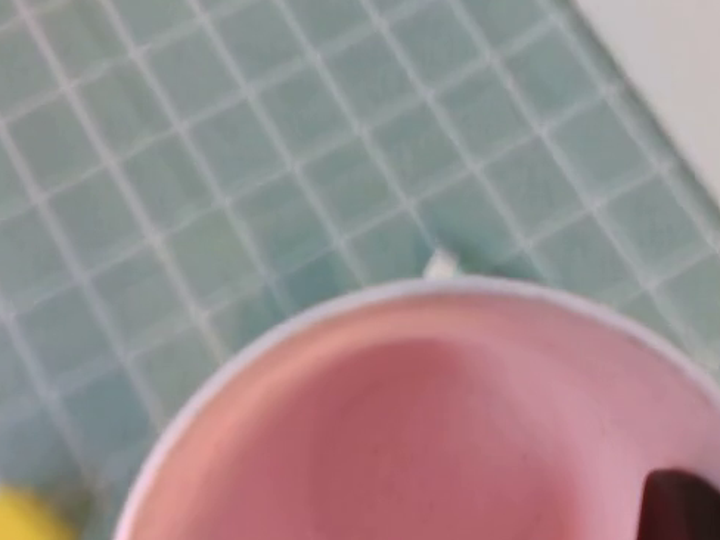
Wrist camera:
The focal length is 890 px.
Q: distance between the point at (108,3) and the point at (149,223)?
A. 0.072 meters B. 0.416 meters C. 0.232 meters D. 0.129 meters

D. 0.129 meters

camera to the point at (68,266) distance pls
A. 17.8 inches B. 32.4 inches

A. 17.8 inches

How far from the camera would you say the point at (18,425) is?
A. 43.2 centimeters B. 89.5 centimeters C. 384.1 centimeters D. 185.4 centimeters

A. 43.2 centimeters

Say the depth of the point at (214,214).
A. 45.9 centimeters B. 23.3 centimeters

A. 45.9 centimeters

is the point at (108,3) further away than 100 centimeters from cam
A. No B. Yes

A. No

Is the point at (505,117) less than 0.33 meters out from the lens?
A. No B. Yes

A. No

